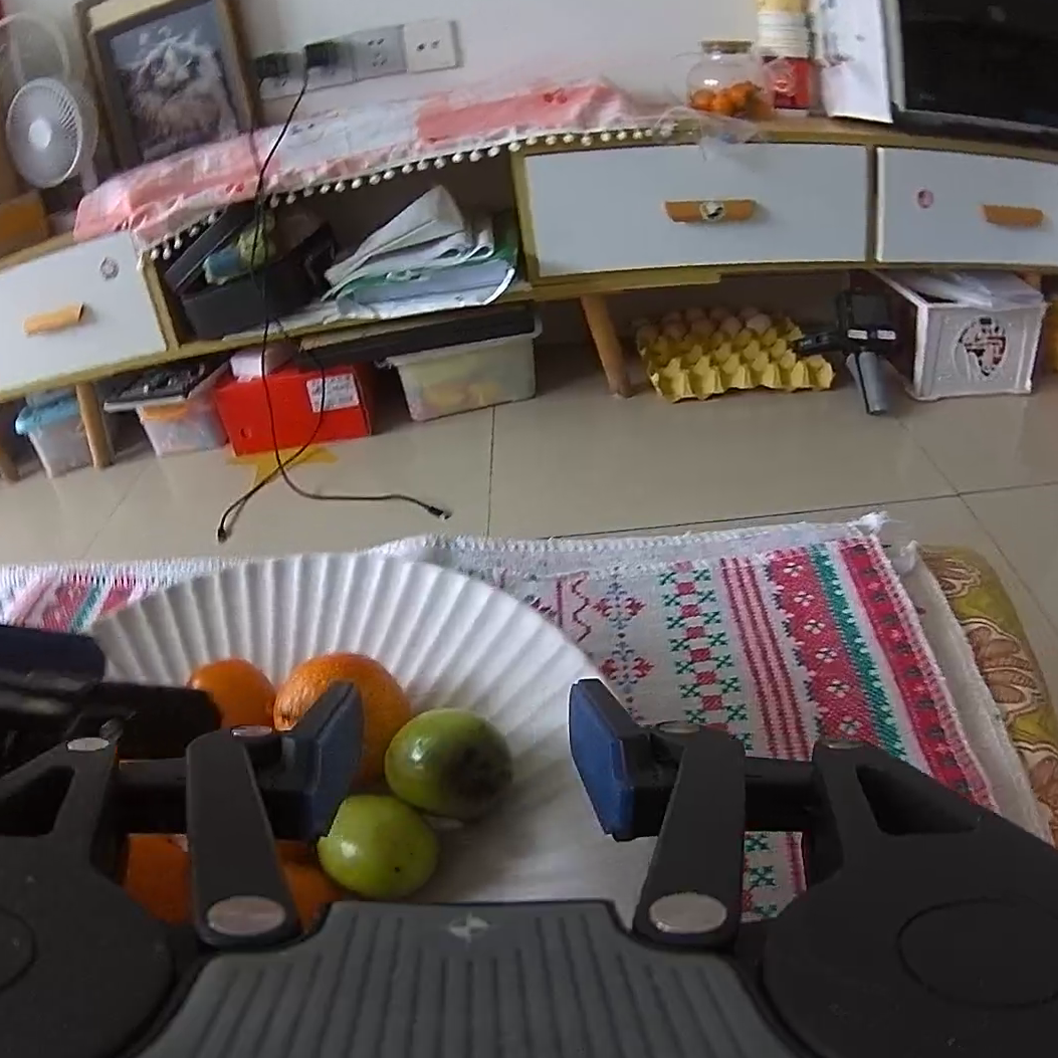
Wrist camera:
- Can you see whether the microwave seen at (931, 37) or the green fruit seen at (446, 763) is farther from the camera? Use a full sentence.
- Depth comparison of the microwave seen at (931, 37) and the green fruit seen at (446, 763): the farther is the microwave.
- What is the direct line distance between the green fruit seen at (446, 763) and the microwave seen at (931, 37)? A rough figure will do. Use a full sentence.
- The straight-line distance between the green fruit seen at (446, 763) and the microwave seen at (931, 37) is 105 cm.
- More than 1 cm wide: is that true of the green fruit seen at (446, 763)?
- yes
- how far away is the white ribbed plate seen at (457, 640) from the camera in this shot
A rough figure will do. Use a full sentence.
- The white ribbed plate seen at (457, 640) has a depth from the camera of 22 cm.
